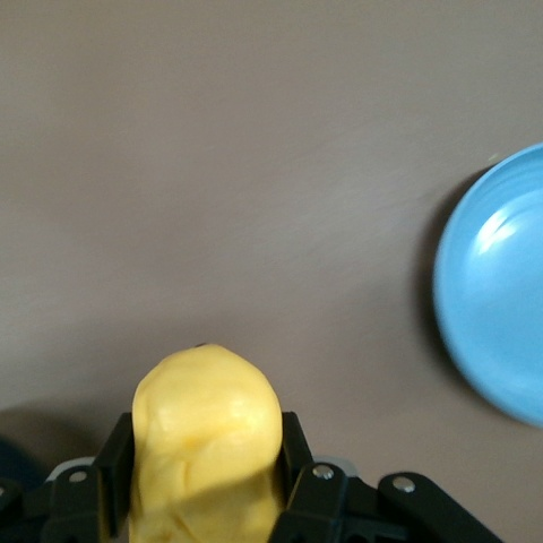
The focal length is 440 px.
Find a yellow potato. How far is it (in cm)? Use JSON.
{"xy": [206, 410], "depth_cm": 13.9}
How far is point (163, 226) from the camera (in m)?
0.319
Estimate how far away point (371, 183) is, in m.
0.319
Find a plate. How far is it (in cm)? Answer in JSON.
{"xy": [515, 265], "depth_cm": 31.0}
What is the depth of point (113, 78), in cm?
32.2
